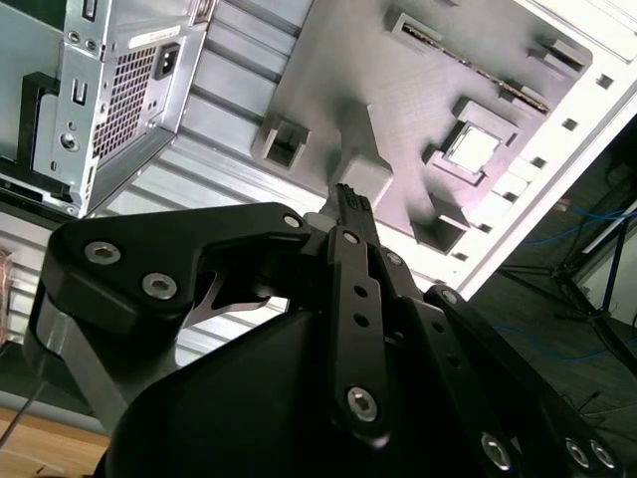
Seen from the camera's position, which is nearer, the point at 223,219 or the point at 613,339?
the point at 223,219

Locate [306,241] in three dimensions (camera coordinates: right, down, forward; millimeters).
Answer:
(-4, 1, 123)

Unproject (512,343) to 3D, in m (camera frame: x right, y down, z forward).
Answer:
(0.818, 0.447, 1.645)

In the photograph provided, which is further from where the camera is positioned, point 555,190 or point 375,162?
point 555,190

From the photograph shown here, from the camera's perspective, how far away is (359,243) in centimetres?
12.7

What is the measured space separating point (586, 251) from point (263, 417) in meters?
1.318

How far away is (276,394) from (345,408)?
12mm

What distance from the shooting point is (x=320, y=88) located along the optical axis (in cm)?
33.1

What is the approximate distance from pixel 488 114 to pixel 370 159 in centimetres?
16.6

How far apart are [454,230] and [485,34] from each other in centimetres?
16.5

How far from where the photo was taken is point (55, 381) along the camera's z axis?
0.276 feet

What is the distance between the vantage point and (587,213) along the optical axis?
1321 millimetres

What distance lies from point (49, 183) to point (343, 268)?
18.4cm

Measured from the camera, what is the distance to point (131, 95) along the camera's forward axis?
0.256 m

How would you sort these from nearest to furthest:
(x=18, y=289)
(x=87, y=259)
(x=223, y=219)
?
(x=87, y=259) → (x=223, y=219) → (x=18, y=289)

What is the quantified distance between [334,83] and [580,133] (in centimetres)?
22.5

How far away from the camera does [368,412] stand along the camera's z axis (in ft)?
0.210

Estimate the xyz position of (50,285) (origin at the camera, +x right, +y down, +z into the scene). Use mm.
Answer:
(-50, 9, 74)

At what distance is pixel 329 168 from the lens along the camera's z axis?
36.9cm

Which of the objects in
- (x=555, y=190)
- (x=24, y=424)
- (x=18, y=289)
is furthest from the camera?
(x=24, y=424)

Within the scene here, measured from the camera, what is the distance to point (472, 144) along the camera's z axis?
337mm

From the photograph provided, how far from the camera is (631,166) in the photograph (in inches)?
46.30

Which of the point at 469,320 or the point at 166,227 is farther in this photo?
the point at 469,320
